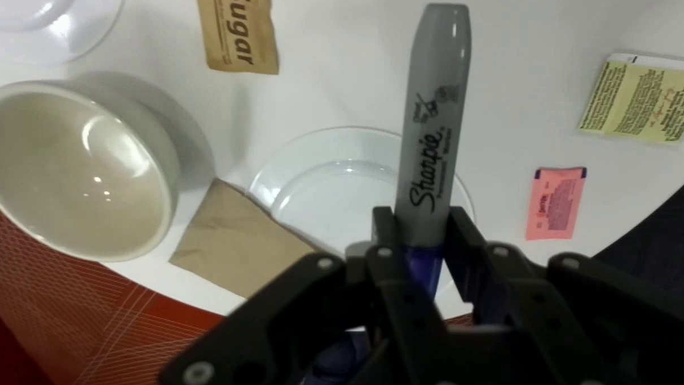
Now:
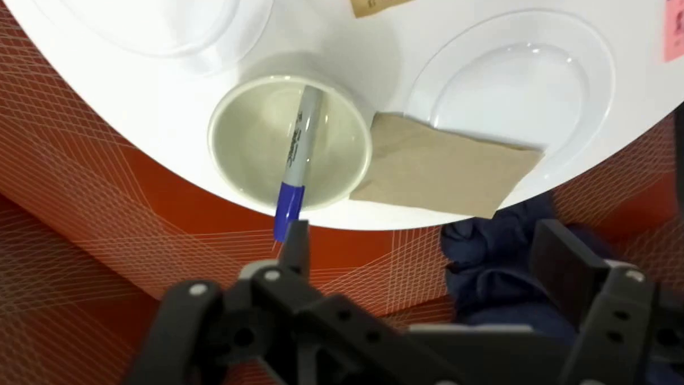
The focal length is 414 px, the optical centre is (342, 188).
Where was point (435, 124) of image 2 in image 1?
[275, 215]
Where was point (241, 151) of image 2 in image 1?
[16, 161]
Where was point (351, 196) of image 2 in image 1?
[170, 260]
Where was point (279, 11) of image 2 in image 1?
[123, 26]
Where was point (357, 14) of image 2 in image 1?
[209, 65]
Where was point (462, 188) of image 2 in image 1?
hidden
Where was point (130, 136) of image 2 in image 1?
out of view
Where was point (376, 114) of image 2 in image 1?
[215, 180]
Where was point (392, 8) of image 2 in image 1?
[250, 74]
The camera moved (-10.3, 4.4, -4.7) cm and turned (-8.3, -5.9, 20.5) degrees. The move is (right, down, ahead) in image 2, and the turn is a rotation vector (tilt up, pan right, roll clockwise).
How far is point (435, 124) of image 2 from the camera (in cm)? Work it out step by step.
In image 1: (275, 215)
Lens distortion: small
With the camera's turn undone = (275, 215) rotated by (8.3, 5.9, -20.5) degrees = (320, 170)
Disparity in x = 320 - 435 = -115 px
Pixels from centre = 320 - 342 = -22 px
Depth = (focal length × move right - pixels from centre × move ahead) / disparity = (414 × (-10.3) - (-22) × (-4.7)) / (-115) = (-4264.2 - 103.4) / (-115) = -4367.6 / (-115) = 38.0 cm
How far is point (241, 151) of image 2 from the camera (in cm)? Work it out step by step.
In image 1: (16, 161)
Lens distortion: small
With the camera's turn undone = (16, 161) rotated by (8.3, 5.9, -20.5) degrees = (79, 207)
Disparity in x = 79 - 241 = -162 px
Pixels from centre = 79 - 342 = -263 px
Depth = (focal length × move right - pixels from centre × move ahead) / disparity = (414 × (-10.3) - (-263) × (-4.7)) / (-162) = (-4264.2 - 1236.1) / (-162) = -5500.3 / (-162) = 34.0 cm
